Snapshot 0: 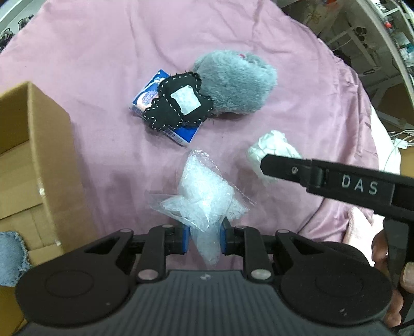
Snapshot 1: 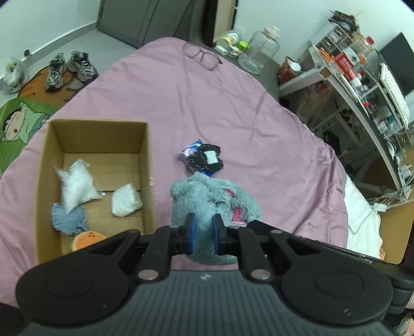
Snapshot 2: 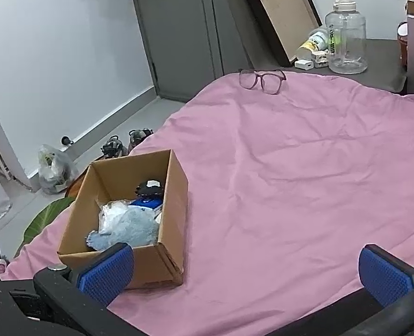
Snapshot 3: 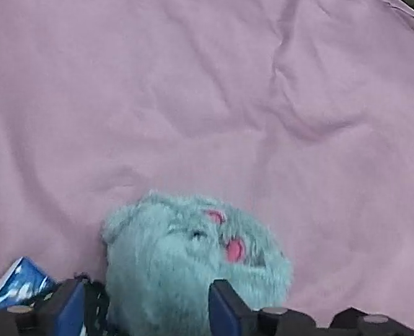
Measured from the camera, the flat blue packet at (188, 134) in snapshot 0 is 197 mm away.
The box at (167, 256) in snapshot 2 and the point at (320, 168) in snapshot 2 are 318 mm apart.
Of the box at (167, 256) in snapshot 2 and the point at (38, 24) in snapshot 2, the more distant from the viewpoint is the point at (38, 24) in snapshot 2.
